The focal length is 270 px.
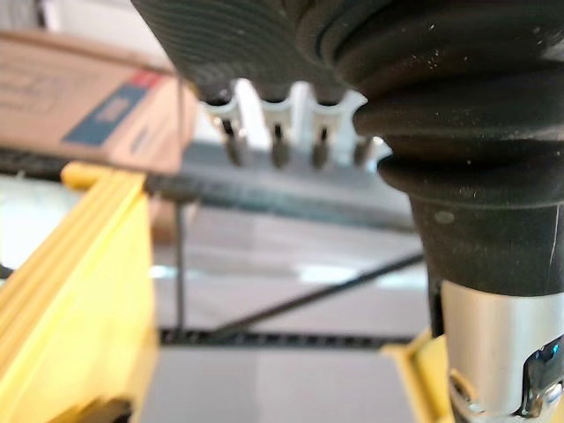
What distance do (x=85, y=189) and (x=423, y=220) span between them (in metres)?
0.431

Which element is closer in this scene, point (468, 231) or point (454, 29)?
point (454, 29)

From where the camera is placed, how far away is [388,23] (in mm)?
49

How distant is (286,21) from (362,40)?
0.022 m

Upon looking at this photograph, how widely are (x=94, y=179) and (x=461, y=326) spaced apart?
0.437 metres

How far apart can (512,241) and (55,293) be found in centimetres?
31.4

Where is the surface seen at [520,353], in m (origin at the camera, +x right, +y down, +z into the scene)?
(0.070, 0.041, 0.079)

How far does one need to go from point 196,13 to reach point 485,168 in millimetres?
78

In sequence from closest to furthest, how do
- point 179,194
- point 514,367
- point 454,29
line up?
point 454,29 < point 514,367 < point 179,194

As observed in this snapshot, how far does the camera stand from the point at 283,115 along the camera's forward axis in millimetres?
131

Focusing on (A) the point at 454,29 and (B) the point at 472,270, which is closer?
(A) the point at 454,29

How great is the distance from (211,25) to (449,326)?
0.117 m

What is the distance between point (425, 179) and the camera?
0.207 ft

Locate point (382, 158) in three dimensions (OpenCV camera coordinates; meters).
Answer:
(0.027, -0.018, 0.077)

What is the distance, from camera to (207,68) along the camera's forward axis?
8.5 cm

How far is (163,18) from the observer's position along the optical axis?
0.230 ft

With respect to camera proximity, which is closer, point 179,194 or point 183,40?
point 183,40

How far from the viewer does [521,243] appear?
0.201 feet

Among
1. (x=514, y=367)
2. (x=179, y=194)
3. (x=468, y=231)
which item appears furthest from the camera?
(x=179, y=194)

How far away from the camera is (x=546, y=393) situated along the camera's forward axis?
0.324 ft

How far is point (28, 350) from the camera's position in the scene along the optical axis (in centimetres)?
19.8

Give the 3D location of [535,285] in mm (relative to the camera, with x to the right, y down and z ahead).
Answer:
(61, 17, 65)

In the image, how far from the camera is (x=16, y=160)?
0.344 meters
